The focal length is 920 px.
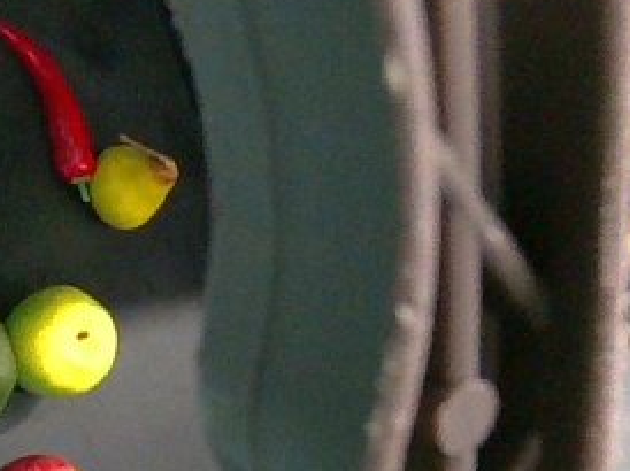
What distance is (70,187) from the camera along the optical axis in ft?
2.432

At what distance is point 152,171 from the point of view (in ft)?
2.407

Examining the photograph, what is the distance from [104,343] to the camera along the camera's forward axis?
0.614m

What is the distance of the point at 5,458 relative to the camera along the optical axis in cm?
58.4

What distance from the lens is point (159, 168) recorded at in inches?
29.07
